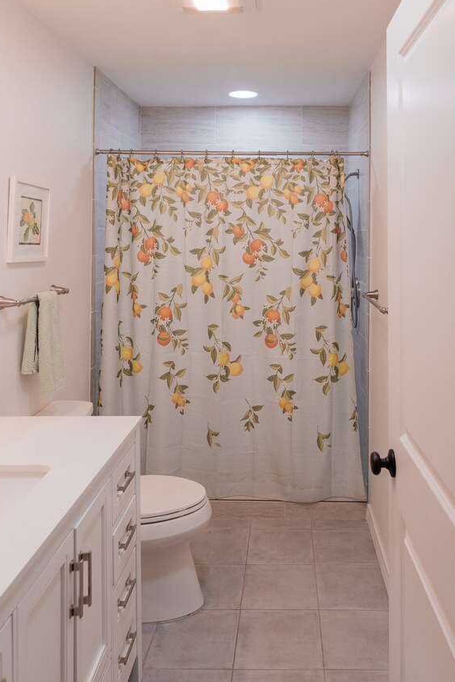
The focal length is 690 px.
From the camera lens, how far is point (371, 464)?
1649mm

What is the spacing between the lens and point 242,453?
390cm

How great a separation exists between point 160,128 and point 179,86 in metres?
0.62

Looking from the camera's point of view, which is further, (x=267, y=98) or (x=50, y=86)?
(x=267, y=98)

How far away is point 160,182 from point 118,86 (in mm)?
724

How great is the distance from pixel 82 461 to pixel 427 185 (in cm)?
108

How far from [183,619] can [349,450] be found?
4.82 ft

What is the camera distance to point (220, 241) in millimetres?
3725

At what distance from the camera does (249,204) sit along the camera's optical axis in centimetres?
370

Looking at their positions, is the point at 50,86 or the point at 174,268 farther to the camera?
the point at 174,268

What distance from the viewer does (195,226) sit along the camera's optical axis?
147 inches

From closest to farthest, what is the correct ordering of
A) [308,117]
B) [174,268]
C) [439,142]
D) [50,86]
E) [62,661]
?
[439,142], [62,661], [50,86], [174,268], [308,117]

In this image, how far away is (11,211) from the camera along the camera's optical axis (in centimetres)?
258

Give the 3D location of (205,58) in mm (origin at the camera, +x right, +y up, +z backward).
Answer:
(-108, 1393, -3392)

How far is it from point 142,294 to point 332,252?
104 cm

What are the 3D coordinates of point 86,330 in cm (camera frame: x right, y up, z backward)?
(-73, 5, -359)

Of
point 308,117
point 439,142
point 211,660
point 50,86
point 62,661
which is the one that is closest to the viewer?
point 439,142

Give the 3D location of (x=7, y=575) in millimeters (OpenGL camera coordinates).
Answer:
(-368, -393, -1172)

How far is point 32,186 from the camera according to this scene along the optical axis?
2.77m

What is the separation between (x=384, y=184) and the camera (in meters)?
3.13

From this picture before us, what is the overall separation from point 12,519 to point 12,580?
0.88 ft

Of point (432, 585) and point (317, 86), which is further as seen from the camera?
point (317, 86)

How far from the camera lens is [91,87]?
3510 mm
